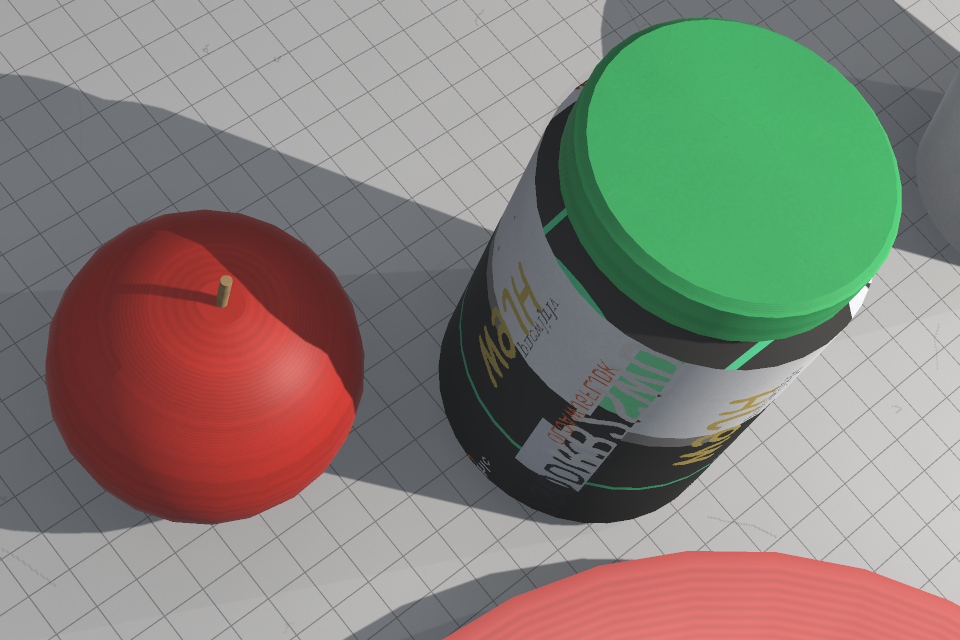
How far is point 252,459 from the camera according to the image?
1.179ft

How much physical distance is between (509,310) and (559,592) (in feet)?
0.234

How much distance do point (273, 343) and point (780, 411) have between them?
159mm

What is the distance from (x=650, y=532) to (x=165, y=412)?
13.8 centimetres

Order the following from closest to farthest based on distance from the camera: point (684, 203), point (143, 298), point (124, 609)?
point (684, 203), point (143, 298), point (124, 609)

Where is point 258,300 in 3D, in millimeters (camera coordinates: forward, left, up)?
(360, 47, 4)

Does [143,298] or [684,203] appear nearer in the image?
[684,203]

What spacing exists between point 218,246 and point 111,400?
0.040 m

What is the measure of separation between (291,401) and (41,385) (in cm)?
8.3

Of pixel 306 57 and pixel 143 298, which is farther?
pixel 306 57

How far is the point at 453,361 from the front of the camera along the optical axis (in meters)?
0.413

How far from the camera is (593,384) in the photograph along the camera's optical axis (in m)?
0.358

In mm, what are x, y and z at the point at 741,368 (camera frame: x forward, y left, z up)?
(340, -52, -10)

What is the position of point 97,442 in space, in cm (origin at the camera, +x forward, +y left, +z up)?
(36.0, 8.1, -2.6)

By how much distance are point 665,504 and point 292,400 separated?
0.372 ft

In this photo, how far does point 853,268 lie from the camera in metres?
0.332

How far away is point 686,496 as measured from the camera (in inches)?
17.20

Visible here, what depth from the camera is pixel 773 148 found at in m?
0.341

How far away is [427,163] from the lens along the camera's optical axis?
1.518 feet

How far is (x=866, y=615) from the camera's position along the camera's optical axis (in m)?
0.414

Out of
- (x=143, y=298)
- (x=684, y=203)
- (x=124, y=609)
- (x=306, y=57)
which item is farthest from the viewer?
(x=306, y=57)

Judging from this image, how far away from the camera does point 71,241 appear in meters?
0.428

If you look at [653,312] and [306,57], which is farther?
[306,57]
